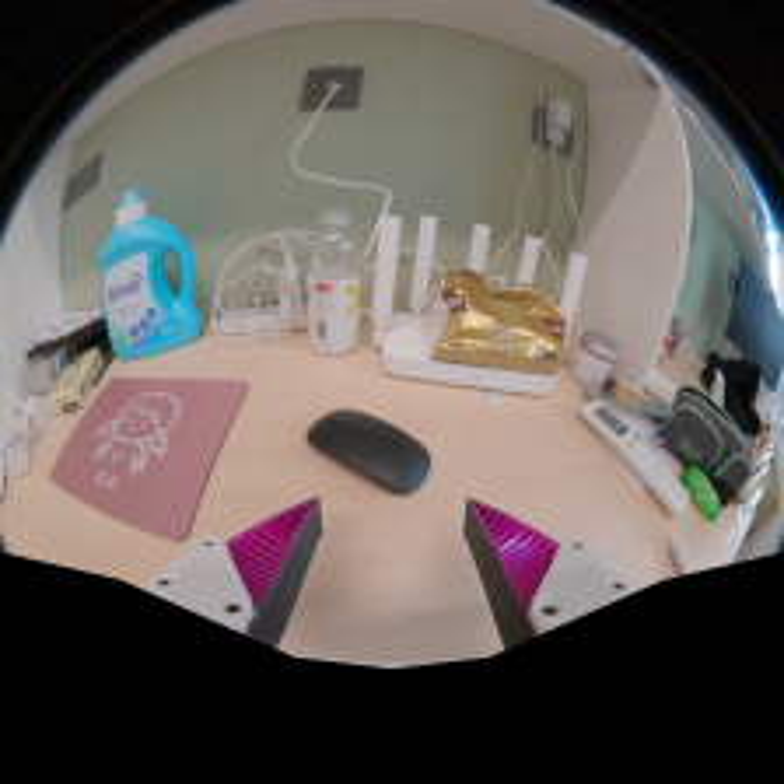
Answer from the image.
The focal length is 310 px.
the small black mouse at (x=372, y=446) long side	9.9 cm
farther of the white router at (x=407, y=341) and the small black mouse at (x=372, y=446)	the white router
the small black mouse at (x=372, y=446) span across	4.4 cm
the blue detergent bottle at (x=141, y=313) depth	32.4 cm
